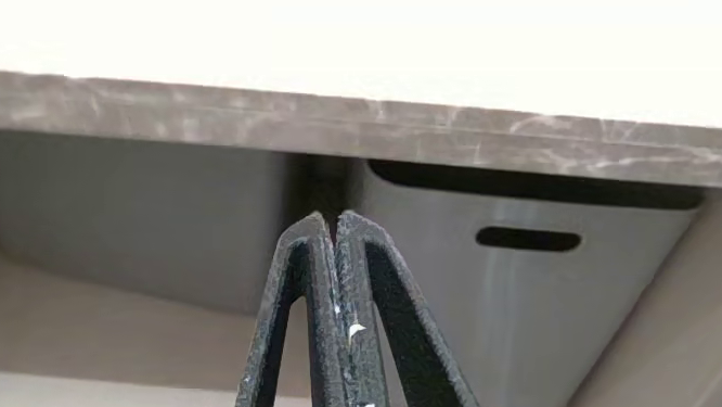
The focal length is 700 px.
Query: Would you say point 229,321 lies more than 200 cm from where the camera is?
Result: no
Query: Which one is closer to the lens, point 129,270 or point 479,53, in this image? Tell me briefly.
Result: Point 479,53, I think.
Query: Give me the depth of point 101,50. Round it. Tell me briefly.
Result: The depth is 36 cm.
